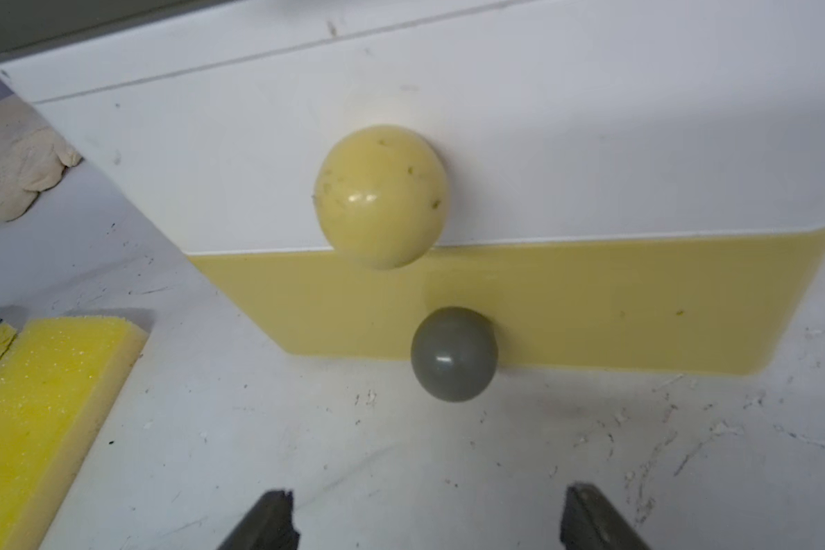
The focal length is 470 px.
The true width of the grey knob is 0.027 meters.
